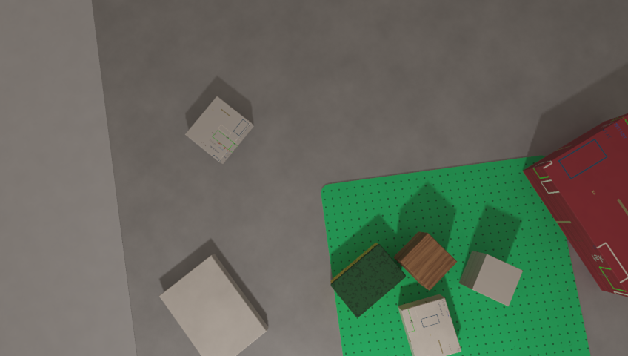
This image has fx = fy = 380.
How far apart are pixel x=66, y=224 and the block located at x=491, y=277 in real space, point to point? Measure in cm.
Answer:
Somewhere around 145 cm.
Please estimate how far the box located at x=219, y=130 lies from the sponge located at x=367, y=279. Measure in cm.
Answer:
Just about 33 cm.
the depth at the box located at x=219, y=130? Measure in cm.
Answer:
It's 61 cm away.
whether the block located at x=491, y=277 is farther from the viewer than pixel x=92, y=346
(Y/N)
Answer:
N
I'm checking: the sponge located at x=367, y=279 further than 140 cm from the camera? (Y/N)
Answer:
N
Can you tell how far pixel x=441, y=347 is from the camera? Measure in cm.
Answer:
Approximately 56 cm.
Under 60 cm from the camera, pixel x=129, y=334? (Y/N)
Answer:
N
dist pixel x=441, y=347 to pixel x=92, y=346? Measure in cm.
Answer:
They're about 131 cm apart.
